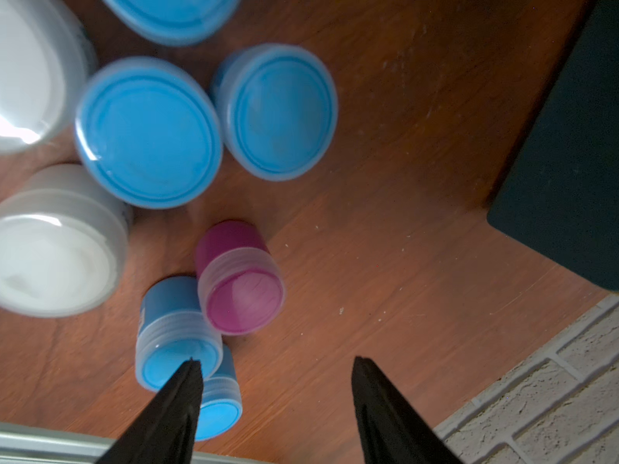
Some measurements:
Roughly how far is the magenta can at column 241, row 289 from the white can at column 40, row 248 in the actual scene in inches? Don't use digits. Two inches
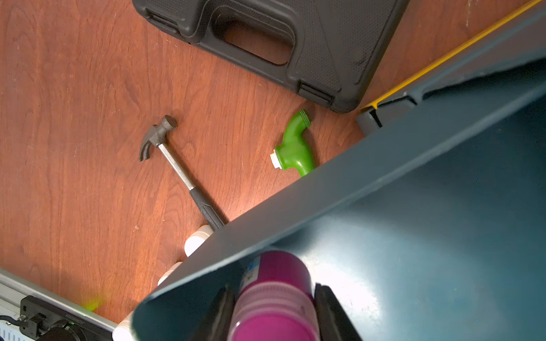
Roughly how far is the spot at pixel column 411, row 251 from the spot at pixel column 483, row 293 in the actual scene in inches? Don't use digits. Two inches
